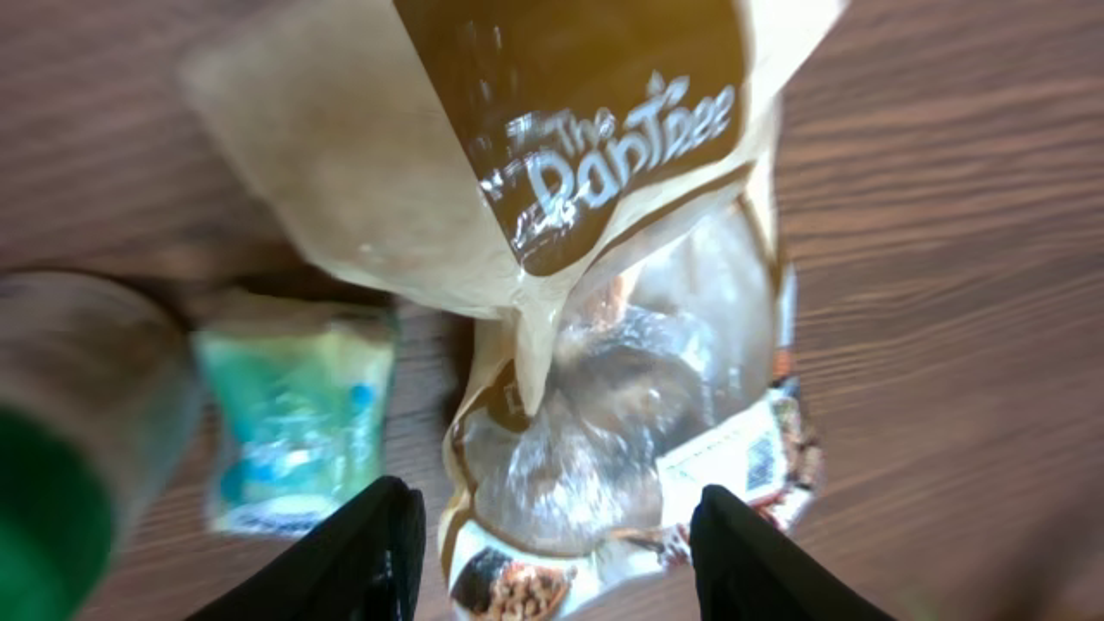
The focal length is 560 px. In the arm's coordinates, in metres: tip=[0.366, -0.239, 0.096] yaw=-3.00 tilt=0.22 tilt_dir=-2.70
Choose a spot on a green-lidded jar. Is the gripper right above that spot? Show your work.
Green-lidded jar: at (97, 370)
Where the gripper would land: (508, 373)
Gap right in the image ≈ -0.095 m
Gap up in the image ≈ 0.004 m
Image right, in the arm's axes = (cos(yaw), sin(yaw)) = (cos(-3.00), sin(-3.00)) = (-0.990, -0.141)
Image up, in the arm's axes = (-sin(yaw), cos(yaw)) = (0.141, -0.990)
Move = gap right * image right + gap up * image up = -0.095 * (-0.990, -0.141) + 0.004 * (0.141, -0.990) = (0.095, 0.009) m
Goal = tip + move = (0.366, -0.239) + (0.095, 0.009) = (0.461, -0.230) m
Length of the move = sqrt(0.095^2 + 0.009^2) = 0.095 m
Lined up (within 0.02 m)? 0.095 >= 0.02, so no
